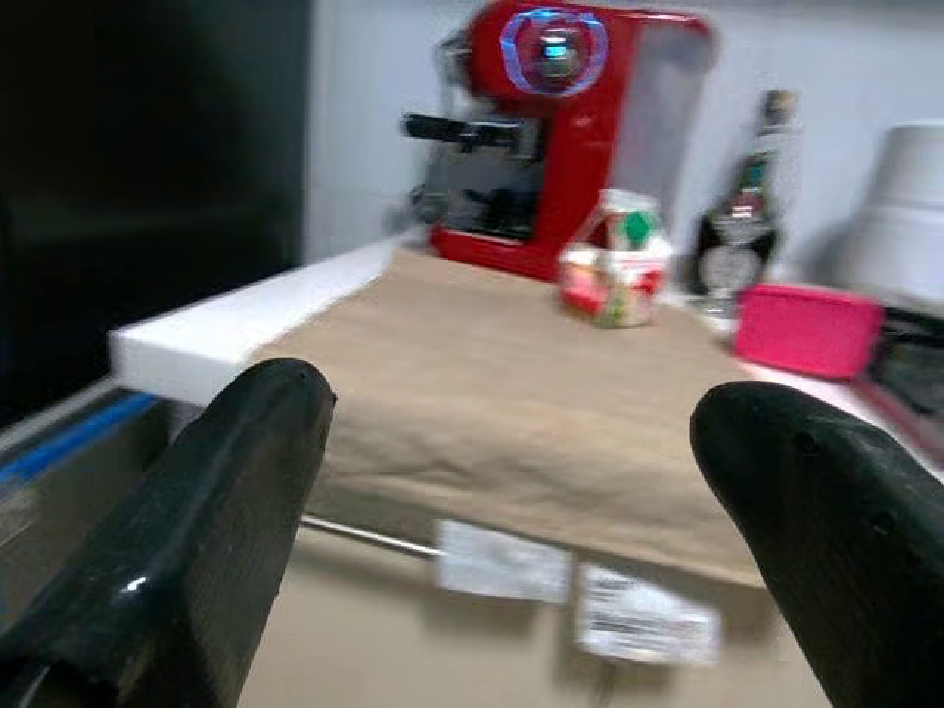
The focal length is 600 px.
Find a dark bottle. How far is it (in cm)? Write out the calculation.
Position in the image: (739, 235)
Edge pixels: (710, 291), (787, 130)
Apparent size = √((787 - 710)² + (291 - 130)²) = 178 px
True size ≈ 20.2 cm
Distance from the camera = focal length × true size / apparent size = 600 × 20.2 / 178 = 68.1 cm
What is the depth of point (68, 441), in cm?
39.3
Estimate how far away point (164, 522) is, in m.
0.058
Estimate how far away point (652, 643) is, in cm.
33.2
